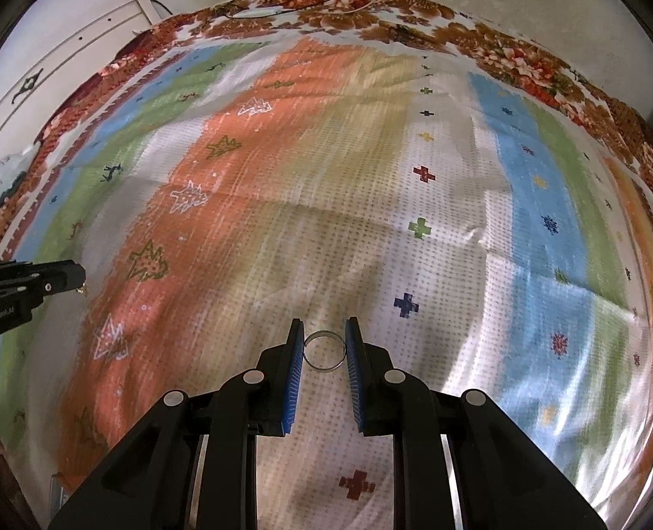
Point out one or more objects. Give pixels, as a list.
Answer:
- plain thin silver ring [325,349]
- brown flowered cover [522,57]

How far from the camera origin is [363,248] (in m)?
0.174

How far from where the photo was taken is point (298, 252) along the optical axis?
17.4cm

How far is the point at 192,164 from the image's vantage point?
0.718ft

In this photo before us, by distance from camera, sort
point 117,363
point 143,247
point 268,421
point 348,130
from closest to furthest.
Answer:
point 268,421, point 117,363, point 143,247, point 348,130

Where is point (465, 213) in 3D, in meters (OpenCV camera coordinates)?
(0.108, -0.040, 0.183)

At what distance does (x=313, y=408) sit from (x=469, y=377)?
0.318ft

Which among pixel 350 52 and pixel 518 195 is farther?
pixel 350 52

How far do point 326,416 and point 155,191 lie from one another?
0.776 ft

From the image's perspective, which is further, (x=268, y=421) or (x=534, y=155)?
(x=534, y=155)

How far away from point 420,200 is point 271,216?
0.371ft

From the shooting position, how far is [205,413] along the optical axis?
6.4 centimetres

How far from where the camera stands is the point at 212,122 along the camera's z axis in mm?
246

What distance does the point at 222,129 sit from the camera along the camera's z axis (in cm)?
24.0

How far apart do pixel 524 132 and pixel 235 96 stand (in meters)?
0.396

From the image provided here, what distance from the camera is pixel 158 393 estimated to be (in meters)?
0.131

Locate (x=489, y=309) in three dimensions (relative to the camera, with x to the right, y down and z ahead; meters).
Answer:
(0.111, 0.030, 0.153)

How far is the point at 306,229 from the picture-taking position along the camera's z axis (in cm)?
18.2
